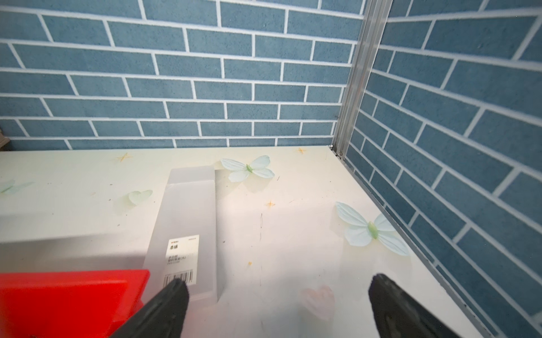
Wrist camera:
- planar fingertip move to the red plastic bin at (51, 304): left by 6.6 inches and down by 2.2 inches
